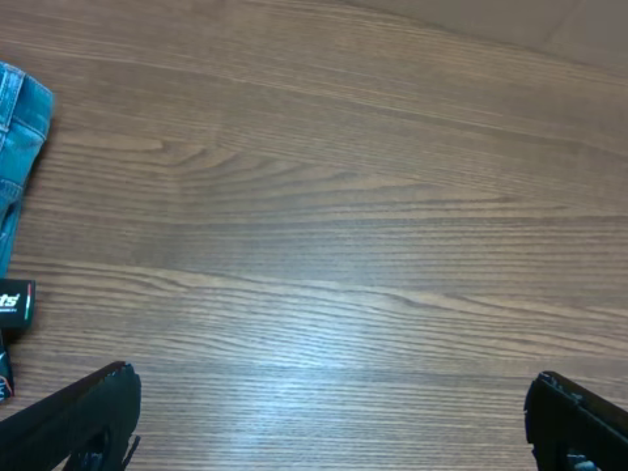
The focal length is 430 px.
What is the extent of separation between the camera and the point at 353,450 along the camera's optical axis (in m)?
0.320

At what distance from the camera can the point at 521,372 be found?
14.79 inches

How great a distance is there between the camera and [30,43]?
1.330ft

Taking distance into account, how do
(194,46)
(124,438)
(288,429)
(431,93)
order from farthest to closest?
(431,93) > (194,46) > (288,429) > (124,438)

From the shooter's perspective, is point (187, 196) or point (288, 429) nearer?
point (288, 429)

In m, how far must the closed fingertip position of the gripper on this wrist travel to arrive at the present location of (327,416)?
0.254

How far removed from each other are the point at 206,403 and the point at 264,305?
85mm

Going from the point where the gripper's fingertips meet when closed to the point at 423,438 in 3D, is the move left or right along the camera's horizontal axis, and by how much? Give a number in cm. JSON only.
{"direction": "right", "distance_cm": 8.3}

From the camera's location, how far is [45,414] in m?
0.070

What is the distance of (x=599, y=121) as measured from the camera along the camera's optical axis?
0.552 metres

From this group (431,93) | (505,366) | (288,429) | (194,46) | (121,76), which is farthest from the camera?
(431,93)

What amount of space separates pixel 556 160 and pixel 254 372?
430mm

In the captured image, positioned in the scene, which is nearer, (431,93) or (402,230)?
(402,230)

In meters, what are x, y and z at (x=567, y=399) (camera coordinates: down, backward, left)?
(0.031, -0.078, -0.048)

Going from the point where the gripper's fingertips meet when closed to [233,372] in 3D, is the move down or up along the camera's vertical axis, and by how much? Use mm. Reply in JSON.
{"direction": "down", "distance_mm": 70}

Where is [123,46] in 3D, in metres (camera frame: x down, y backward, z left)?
(-0.187, -0.428, 0.188)

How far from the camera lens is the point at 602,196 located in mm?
493

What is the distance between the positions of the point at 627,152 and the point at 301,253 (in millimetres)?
473

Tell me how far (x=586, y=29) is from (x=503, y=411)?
510 mm

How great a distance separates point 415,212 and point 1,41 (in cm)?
41.7

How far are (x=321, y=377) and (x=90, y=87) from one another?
1.093 feet

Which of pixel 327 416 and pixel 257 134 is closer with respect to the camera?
pixel 327 416

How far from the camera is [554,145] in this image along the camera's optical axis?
0.510 m

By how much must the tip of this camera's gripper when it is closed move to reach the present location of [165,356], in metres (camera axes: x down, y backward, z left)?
(0.056, -0.224, 0.114)

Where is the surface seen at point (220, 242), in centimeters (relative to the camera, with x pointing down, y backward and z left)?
(0.6, -36.5, 7.9)

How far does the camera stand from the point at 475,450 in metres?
0.338

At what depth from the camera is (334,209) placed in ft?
1.322
